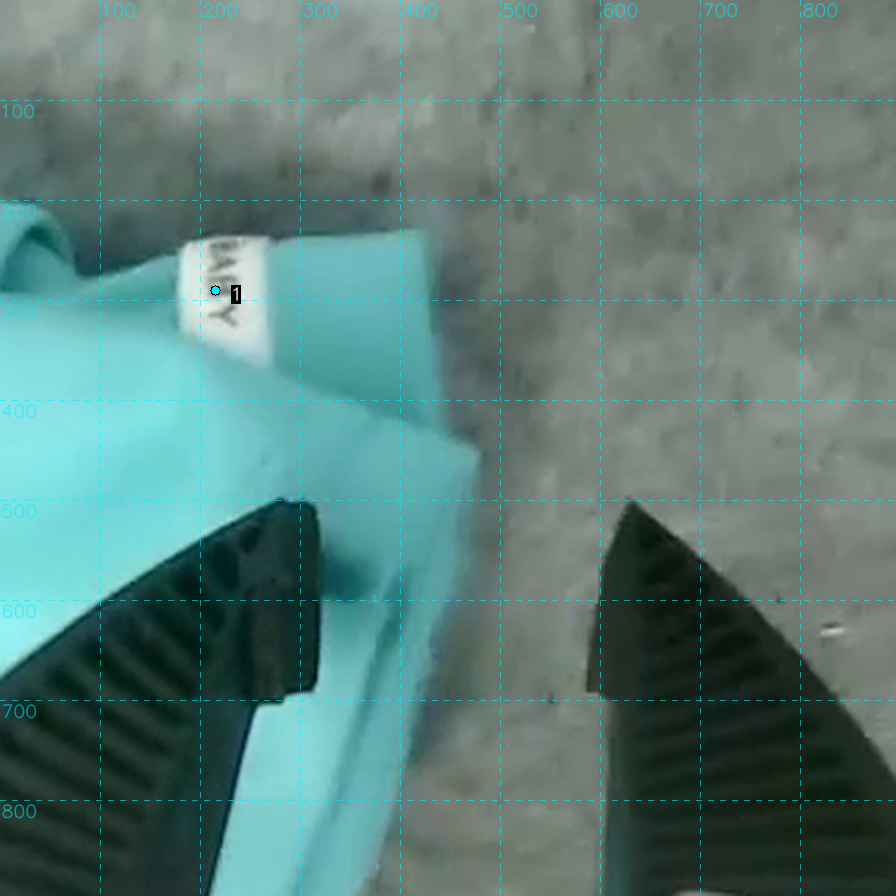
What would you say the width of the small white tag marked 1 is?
1.0 cm.
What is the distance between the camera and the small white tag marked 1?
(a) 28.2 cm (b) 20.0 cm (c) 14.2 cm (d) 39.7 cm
c
